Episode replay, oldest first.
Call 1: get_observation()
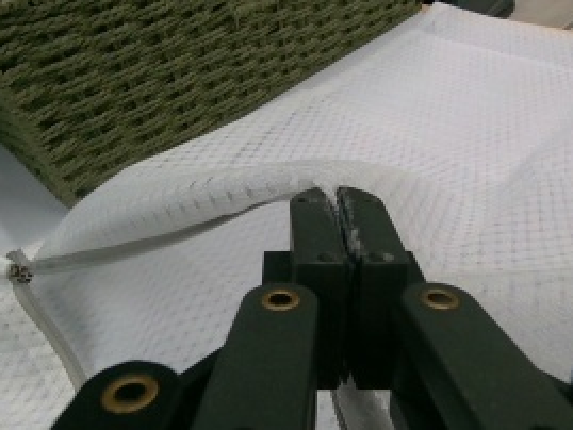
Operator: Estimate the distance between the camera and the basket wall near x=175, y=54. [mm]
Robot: 286
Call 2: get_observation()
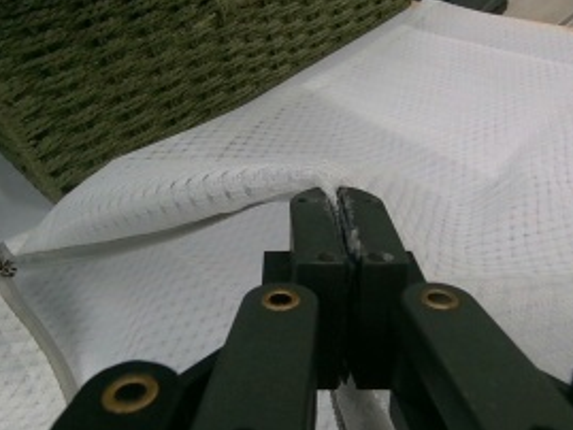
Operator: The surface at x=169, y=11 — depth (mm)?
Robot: 279
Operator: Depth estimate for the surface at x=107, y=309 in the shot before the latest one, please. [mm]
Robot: 221
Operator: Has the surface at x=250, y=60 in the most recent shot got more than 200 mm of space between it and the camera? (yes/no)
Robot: Yes
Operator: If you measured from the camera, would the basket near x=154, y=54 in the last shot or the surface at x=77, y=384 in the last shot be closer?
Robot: surface at x=77, y=384 in the last shot
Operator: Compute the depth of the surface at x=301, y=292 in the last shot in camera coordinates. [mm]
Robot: 77
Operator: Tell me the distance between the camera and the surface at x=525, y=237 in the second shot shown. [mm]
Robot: 215
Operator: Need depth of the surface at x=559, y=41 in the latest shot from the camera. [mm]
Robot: 344
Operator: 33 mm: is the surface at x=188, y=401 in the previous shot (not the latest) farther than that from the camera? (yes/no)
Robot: Yes
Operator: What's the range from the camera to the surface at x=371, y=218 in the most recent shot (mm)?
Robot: 99
